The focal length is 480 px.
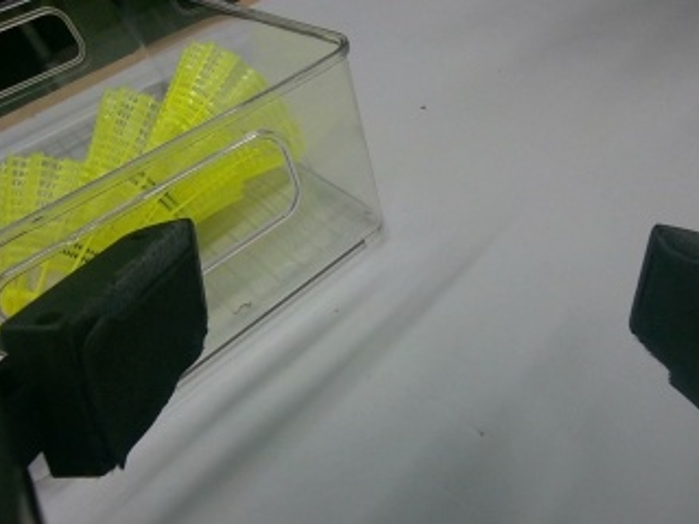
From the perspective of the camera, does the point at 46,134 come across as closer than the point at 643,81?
No

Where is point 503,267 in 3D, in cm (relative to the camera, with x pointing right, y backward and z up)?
(5.7, -17.1, -0.2)

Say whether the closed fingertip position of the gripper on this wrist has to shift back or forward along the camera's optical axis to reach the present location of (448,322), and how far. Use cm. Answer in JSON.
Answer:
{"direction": "forward", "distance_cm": 5.1}

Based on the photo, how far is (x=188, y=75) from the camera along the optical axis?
0.198 metres

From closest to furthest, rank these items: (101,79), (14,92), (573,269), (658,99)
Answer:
(573,269) < (658,99) < (14,92) < (101,79)

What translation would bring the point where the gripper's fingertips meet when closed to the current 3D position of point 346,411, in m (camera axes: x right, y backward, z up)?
(-0.019, -0.037, -0.045)

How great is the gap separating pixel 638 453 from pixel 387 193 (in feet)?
0.459

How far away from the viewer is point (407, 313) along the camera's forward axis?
0.551ft

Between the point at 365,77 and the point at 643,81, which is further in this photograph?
the point at 365,77

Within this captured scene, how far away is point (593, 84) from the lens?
9.42 inches

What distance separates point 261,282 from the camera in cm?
19.0

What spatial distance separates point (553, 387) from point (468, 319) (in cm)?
3.5

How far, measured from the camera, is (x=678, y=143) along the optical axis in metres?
0.195

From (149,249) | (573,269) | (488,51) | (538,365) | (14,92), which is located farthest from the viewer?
(14,92)

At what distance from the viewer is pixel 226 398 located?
0.529 feet

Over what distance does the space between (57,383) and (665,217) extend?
193 mm

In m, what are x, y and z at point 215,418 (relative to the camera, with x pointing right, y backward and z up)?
(-0.043, -0.157, -0.051)

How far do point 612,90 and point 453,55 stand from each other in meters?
0.102

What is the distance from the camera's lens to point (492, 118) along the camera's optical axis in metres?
0.238

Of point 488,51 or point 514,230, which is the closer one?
point 514,230

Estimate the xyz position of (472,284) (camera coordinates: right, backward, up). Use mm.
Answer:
(45, -170, -8)

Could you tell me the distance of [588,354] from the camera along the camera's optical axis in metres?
0.141

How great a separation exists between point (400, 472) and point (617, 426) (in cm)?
6.1

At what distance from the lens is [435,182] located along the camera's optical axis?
214 millimetres

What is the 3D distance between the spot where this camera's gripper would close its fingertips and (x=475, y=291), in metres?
0.064

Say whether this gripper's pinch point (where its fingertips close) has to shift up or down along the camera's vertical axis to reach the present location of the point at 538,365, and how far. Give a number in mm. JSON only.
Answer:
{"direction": "down", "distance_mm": 30}

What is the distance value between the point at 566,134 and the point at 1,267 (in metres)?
0.218
